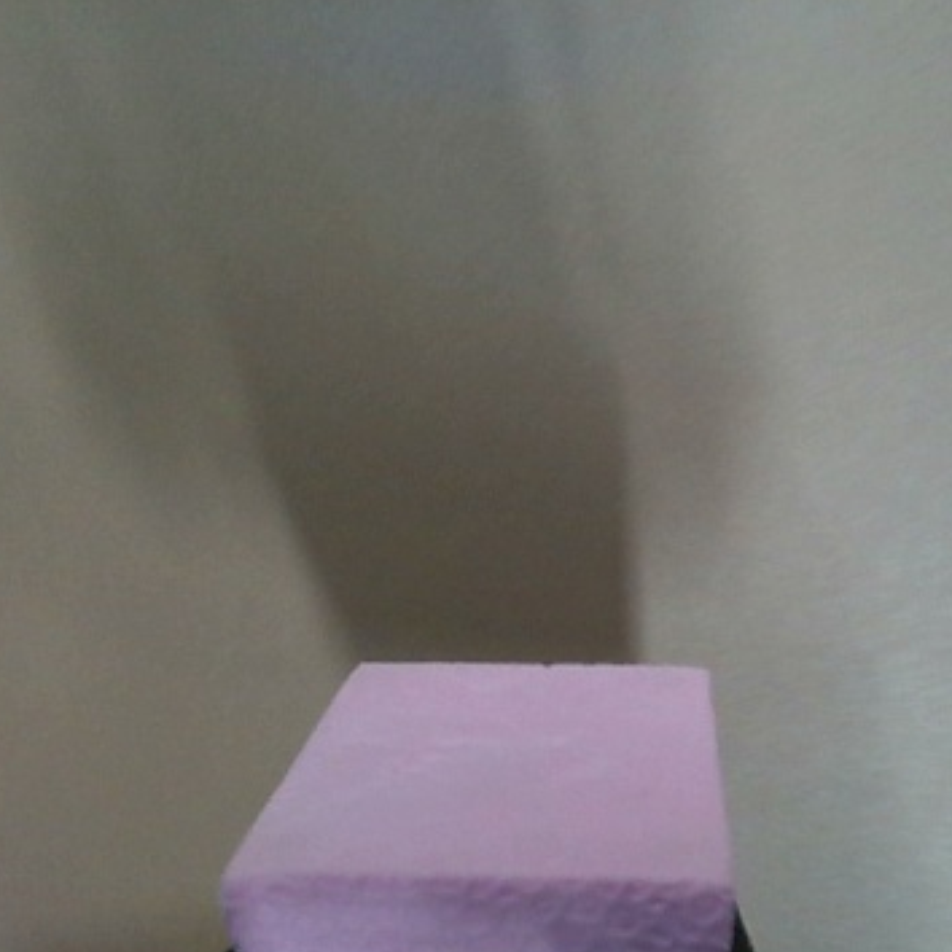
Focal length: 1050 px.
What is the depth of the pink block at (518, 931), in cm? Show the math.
Physical size: about 5.8 cm
Edge pixels: (232, 931), (730, 931)
Size in pixels = 730 - 232 = 498 px
Depth = focal length * physical size / size in pixels = 1050 * 5.8 / 498 = 12.2 cm
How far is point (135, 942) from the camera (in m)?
0.274
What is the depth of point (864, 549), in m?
0.218
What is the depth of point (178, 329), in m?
0.224
